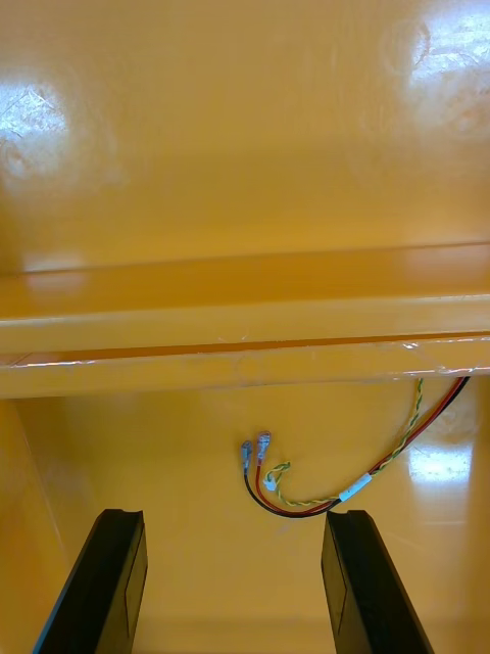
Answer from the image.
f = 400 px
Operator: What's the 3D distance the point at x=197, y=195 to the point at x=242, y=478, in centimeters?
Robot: 16.9 cm
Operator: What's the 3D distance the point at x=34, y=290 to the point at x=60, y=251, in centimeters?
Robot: 3.2 cm
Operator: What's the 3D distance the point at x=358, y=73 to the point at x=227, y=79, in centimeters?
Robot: 5.7 cm
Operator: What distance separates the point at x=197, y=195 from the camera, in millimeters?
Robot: 195 mm
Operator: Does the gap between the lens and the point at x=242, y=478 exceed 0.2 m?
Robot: yes
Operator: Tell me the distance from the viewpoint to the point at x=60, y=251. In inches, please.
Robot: 8.2 in
